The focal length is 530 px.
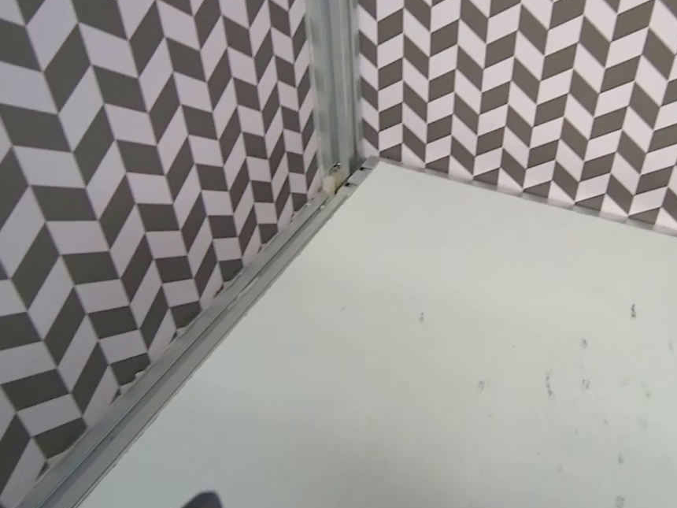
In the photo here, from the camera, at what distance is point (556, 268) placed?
0.376 m

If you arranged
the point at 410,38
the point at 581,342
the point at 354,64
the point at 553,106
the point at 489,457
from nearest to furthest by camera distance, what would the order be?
the point at 489,457 < the point at 581,342 < the point at 553,106 < the point at 410,38 < the point at 354,64

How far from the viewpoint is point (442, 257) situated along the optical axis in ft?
1.292

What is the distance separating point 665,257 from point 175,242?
36.7 cm

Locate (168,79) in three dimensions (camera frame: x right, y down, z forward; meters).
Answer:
(-0.100, -0.101, 0.361)

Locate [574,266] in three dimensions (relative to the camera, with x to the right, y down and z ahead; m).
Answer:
(0.180, 0.010, 0.377)

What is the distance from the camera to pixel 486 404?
297 millimetres

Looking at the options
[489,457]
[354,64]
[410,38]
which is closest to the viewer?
[489,457]

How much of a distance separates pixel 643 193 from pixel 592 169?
5.0 centimetres

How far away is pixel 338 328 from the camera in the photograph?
0.350 metres

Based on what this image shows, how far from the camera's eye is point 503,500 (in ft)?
0.845

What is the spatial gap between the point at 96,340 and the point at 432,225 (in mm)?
233

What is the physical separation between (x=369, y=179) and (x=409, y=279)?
0.423 feet

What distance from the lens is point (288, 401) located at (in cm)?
31.4

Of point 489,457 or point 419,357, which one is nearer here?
point 489,457

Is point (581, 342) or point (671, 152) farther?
point (671, 152)

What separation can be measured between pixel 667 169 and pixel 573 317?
176 millimetres

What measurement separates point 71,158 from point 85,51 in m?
0.053

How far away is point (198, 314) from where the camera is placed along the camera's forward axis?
1.461 ft

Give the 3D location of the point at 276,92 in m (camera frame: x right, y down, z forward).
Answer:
(-0.046, -0.126, 0.465)

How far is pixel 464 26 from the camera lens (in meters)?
0.434

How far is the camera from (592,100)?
0.408 metres

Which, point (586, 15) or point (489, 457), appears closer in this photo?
point (489, 457)
